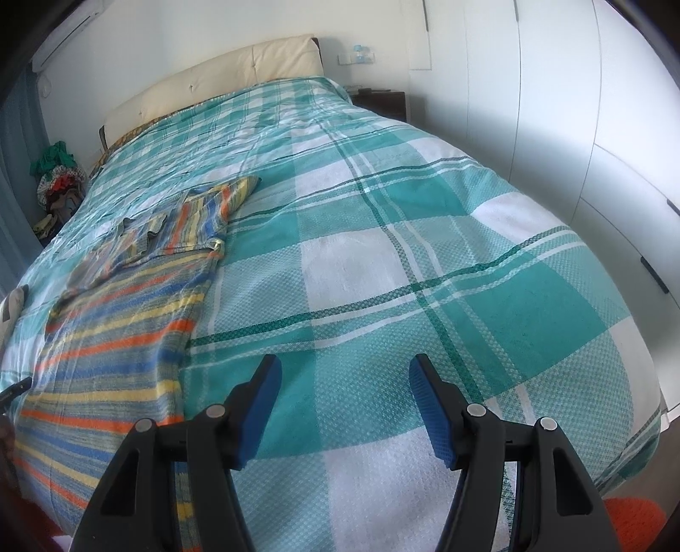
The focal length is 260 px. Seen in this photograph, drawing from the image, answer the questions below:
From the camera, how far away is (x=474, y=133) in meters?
1.034

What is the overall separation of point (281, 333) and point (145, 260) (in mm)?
237

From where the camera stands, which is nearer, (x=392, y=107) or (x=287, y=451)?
(x=287, y=451)

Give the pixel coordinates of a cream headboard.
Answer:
[211,80]

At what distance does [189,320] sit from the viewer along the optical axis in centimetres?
17.6

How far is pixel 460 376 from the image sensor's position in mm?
109

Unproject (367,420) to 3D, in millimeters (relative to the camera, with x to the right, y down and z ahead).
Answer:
(11, 58, 110)

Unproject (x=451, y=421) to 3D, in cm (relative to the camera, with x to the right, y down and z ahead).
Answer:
(3.3, 3.9, 7.0)

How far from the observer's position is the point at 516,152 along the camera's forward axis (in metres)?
0.807

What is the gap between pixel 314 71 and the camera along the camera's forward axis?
1.150m

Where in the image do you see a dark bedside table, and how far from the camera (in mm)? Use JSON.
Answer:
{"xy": [381, 104], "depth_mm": 1286}

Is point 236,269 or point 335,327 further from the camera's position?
point 236,269

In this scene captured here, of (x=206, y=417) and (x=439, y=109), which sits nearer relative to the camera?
(x=206, y=417)

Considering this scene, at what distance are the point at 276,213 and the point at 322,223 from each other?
0.066m

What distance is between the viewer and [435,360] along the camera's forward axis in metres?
0.122

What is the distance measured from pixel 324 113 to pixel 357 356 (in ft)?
2.667

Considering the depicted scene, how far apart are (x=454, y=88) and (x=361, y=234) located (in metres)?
1.454

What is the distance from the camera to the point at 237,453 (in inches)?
2.38

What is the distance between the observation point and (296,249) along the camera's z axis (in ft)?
0.710
